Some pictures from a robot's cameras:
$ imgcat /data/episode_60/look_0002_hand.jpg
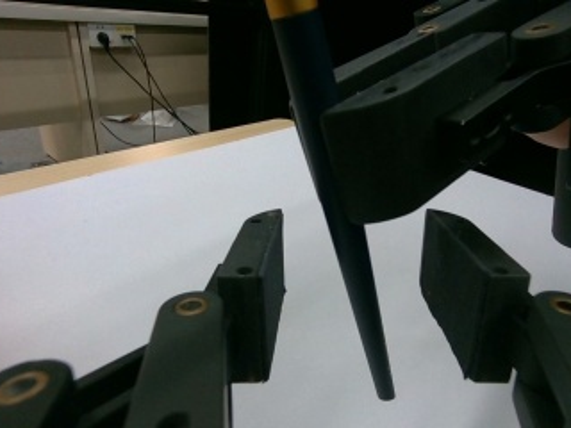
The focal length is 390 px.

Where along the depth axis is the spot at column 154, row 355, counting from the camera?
0.07 m
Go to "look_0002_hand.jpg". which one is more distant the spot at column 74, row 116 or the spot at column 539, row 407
The spot at column 74, row 116
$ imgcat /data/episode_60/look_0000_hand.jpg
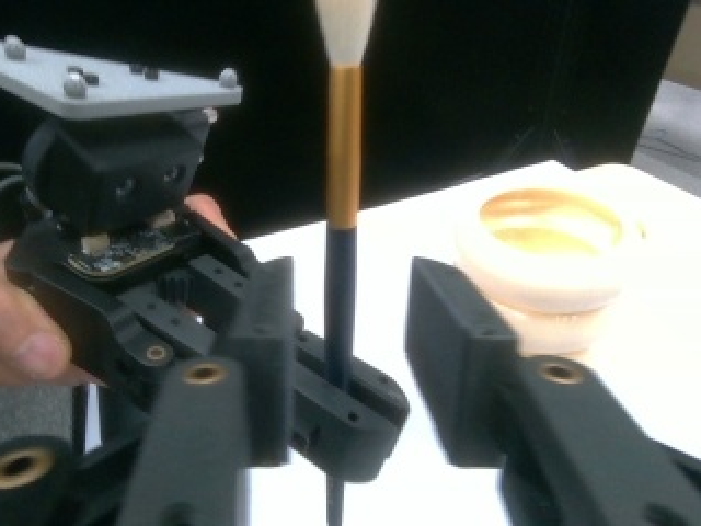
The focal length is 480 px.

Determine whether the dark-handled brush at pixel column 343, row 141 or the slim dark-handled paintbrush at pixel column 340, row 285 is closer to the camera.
The dark-handled brush
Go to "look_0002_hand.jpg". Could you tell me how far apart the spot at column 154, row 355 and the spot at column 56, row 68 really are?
1.63 m
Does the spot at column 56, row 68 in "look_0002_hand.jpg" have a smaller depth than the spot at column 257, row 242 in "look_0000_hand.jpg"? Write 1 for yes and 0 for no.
0
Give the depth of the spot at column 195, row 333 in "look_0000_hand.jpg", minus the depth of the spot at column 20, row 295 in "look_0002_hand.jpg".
-0.13 m
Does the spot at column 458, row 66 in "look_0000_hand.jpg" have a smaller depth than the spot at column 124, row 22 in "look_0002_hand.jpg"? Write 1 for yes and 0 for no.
1
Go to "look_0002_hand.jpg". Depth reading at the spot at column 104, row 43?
1.44 m
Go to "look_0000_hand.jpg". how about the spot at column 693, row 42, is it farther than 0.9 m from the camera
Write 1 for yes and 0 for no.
1
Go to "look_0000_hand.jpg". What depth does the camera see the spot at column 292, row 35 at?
0.81 m
